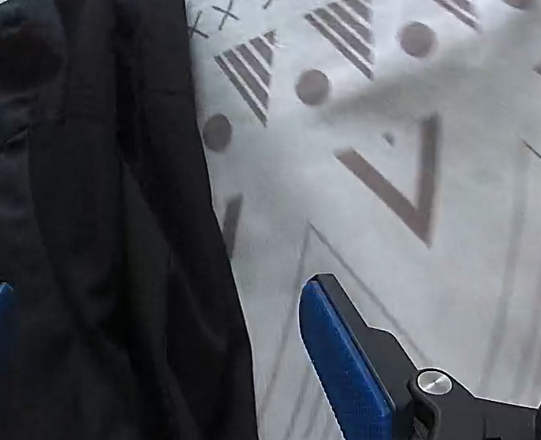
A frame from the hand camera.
Prompt: Camera-to-point (515, 396) range? Measure in cm.
Response: 14.6

Prompt: Point (316, 146) — depth? Measure in cm.
Response: 20.1

Prompt: What distance separates point (391, 218) from the camera? Measure in cm.
Response: 18.1

